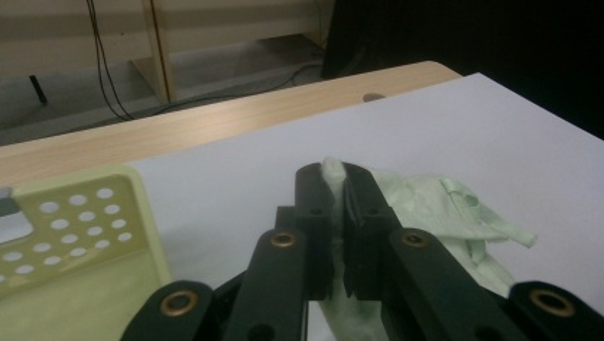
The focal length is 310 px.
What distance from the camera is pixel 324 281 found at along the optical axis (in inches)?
3.09

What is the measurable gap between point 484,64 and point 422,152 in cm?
81.5

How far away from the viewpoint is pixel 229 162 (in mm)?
336

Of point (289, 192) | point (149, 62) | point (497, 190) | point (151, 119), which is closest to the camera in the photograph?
point (289, 192)

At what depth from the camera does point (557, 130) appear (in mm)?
486

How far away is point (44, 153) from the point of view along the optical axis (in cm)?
33.5

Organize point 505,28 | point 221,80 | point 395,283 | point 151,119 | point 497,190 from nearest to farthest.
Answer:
1. point 395,283
2. point 497,190
3. point 151,119
4. point 505,28
5. point 221,80

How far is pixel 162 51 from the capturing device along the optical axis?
4.354 feet

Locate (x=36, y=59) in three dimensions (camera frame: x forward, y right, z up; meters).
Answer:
(1.063, -0.909, 0.379)

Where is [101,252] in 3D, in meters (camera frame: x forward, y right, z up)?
(0.229, -0.147, -0.060)

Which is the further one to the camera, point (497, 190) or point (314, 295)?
point (497, 190)

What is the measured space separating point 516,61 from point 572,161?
0.614m

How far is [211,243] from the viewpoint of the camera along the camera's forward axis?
0.870 feet

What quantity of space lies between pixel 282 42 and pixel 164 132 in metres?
1.963

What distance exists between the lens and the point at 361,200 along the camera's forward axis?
3.23 inches

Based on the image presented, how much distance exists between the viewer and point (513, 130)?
0.467 meters

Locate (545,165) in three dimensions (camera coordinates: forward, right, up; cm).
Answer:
(41.4, 32.4, 0.7)

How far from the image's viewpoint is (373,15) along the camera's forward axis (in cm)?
137.0

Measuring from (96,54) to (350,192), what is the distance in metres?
1.396

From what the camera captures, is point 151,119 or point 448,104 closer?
point 151,119

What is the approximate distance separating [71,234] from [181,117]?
0.765 ft

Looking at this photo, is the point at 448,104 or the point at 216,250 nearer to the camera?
the point at 216,250
